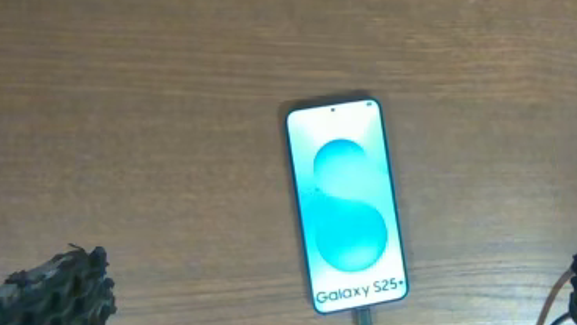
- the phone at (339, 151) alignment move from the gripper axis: left by 10 millimetres, down by 135 millimetres
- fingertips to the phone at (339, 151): 298 millimetres
